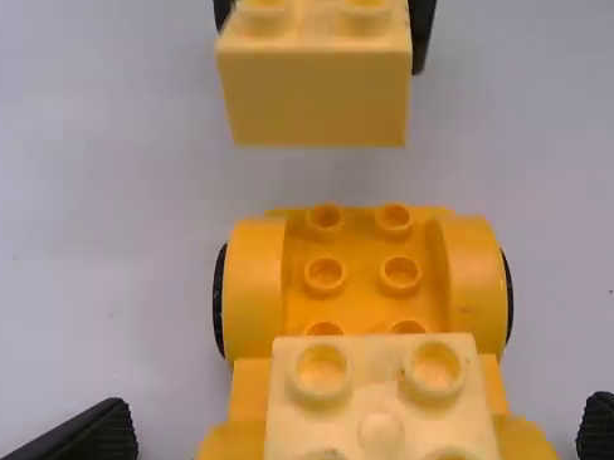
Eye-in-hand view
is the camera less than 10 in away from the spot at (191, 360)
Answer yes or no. yes
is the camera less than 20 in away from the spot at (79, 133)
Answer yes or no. yes
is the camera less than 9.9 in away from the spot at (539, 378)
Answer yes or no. yes
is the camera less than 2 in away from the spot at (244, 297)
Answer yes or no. no
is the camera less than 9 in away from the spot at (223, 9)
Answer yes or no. yes
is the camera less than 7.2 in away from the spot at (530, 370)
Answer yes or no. yes
